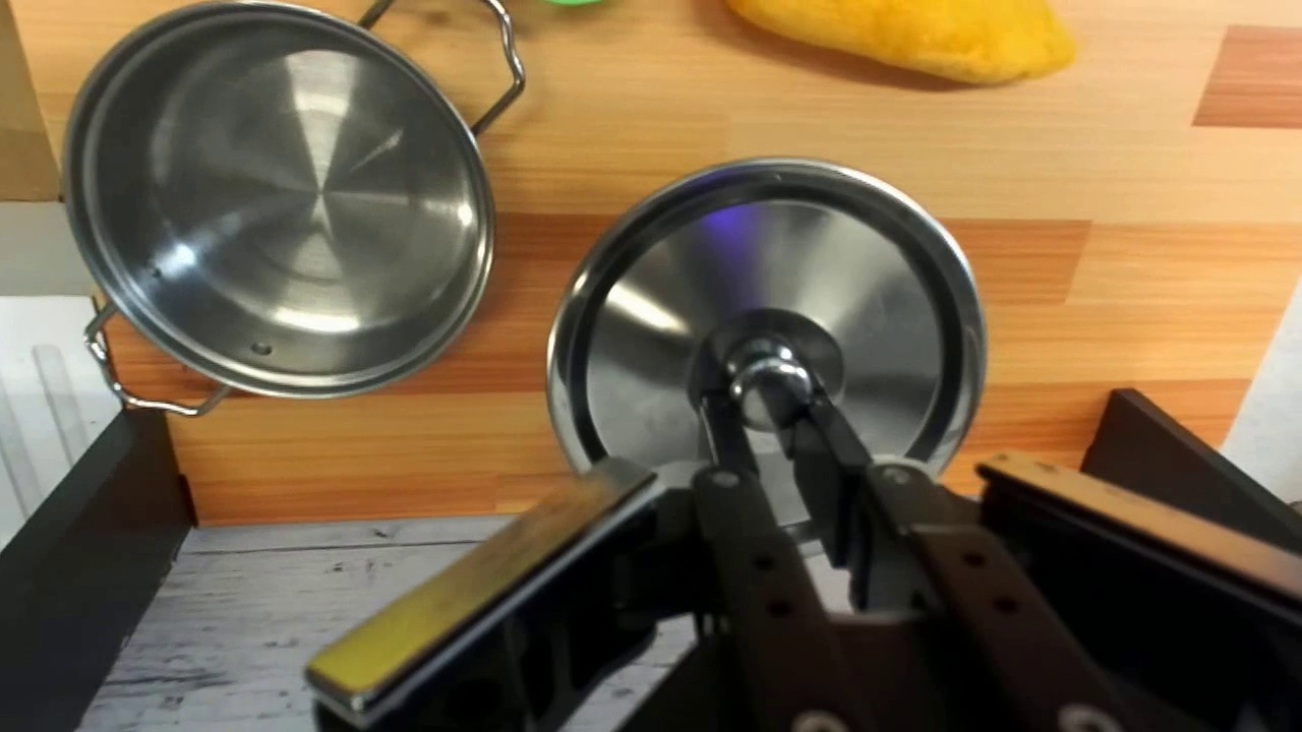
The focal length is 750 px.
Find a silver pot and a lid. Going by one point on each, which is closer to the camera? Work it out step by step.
Silver pot: at (278, 191), depth ≈ 20.4 cm
Lid: at (779, 247), depth ≈ 16.6 cm
Compare the depths: 16.6 < 20.4
Closer: lid
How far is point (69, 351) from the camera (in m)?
0.234
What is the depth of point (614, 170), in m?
0.221
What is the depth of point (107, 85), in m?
0.173
